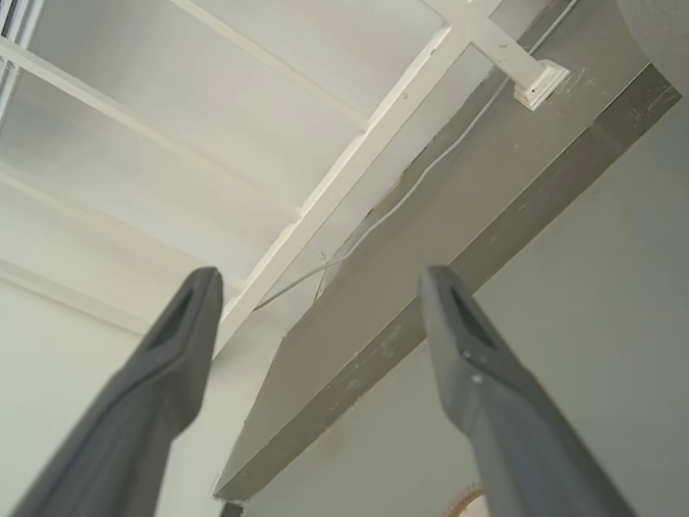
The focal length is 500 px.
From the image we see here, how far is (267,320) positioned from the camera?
1.154 meters

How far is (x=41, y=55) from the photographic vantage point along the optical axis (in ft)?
2.866

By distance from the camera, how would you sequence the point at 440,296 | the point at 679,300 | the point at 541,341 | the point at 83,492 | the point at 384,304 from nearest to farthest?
the point at 83,492
the point at 440,296
the point at 679,300
the point at 541,341
the point at 384,304

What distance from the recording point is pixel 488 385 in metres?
0.082

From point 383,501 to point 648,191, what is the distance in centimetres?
55.9

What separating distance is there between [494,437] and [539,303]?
2.167ft

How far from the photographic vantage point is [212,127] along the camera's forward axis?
1.002 m

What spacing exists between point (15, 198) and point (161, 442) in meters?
1.034

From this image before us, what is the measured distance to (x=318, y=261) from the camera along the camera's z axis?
1.111m

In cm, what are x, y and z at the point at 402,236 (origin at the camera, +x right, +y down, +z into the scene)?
(10.4, -4.1, 93.6)

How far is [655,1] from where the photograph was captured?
1.172 ft

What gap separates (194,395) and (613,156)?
734mm

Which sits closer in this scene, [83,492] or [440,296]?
[83,492]

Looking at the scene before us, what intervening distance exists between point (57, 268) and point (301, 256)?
0.493m

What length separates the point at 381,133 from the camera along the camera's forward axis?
0.778 metres

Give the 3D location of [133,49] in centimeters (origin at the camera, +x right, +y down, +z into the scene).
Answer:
(-39.9, -39.4, 89.6)

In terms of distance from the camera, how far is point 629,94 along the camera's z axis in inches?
25.45

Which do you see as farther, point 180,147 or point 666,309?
point 180,147

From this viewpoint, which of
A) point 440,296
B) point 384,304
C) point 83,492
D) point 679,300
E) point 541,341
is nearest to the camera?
point 83,492

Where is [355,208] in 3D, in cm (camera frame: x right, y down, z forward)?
(2.1, -10.9, 109.9)

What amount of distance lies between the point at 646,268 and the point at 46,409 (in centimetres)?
100.7

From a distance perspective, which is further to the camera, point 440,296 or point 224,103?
point 224,103

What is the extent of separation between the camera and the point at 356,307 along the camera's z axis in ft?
3.110
